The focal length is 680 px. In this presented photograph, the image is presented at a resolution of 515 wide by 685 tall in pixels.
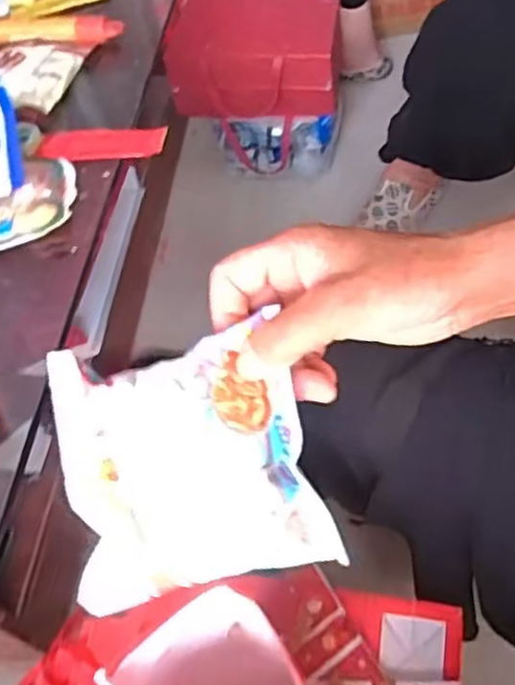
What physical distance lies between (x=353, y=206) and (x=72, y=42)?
2.217ft

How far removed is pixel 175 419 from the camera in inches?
12.17

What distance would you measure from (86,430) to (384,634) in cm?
36.4

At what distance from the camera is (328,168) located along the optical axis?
45.78 inches

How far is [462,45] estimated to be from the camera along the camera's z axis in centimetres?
72.2

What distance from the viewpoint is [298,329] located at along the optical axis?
11.85 inches

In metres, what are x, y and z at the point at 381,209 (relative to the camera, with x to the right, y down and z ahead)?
(0.199, -0.217, 1.059)

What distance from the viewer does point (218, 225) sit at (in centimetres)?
124.9

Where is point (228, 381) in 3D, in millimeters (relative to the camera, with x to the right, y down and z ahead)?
(-12, 15, 322)

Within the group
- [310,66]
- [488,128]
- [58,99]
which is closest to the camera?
[58,99]

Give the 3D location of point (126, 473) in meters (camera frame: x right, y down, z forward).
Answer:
(-0.053, 0.052, 0.313)

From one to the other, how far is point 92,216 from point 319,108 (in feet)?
1.97

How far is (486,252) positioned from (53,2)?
0.64 meters

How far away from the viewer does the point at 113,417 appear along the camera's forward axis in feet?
1.02

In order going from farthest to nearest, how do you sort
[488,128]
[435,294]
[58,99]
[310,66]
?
1. [310,66]
2. [488,128]
3. [58,99]
4. [435,294]

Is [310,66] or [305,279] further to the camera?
[310,66]

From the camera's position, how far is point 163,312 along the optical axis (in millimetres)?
1297

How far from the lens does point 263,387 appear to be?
327 millimetres

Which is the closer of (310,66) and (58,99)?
(58,99)

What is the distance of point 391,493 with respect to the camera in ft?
1.75

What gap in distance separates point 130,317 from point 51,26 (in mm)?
491

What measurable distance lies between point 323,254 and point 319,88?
0.78m
